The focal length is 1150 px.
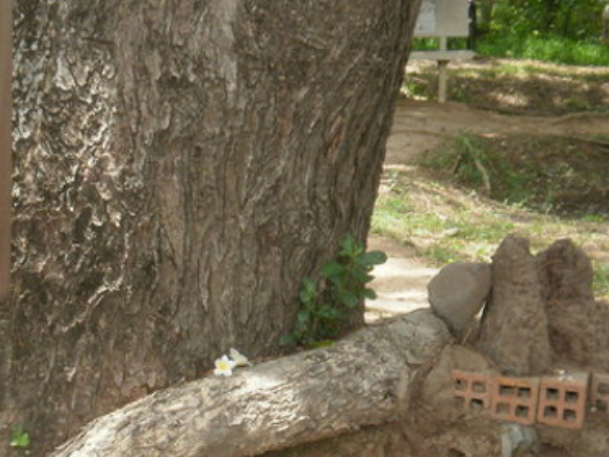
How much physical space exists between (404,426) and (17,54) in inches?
69.0

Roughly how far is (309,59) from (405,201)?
6448 millimetres

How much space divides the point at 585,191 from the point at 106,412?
9.90m

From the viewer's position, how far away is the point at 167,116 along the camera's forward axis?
139 inches

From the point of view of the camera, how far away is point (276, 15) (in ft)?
11.9

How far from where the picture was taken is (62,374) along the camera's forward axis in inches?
141

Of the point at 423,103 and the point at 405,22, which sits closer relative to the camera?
the point at 405,22

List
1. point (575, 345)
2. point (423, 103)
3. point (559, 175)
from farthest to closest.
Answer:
point (423, 103) > point (559, 175) > point (575, 345)

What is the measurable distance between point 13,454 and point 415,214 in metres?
6.35

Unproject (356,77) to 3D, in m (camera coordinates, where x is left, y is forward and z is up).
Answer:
(-0.17, 3.80, 0.49)

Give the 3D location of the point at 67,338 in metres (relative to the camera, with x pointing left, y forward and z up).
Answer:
(0.74, 3.58, -0.35)

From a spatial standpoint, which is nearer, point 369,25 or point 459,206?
point 369,25

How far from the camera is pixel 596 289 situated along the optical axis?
23.8 ft

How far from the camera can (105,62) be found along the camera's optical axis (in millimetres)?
3524

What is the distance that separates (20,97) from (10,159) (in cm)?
69

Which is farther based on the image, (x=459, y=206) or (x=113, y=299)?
(x=459, y=206)

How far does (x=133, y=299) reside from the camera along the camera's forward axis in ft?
11.7

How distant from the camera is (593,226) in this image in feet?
32.6

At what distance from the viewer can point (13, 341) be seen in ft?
11.8

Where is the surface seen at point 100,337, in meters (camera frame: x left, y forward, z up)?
(0.64, 3.58, -0.34)

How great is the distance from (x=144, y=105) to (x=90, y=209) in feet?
1.19

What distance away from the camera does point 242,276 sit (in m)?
3.69

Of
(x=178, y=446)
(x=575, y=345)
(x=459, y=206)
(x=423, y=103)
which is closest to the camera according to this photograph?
(x=178, y=446)
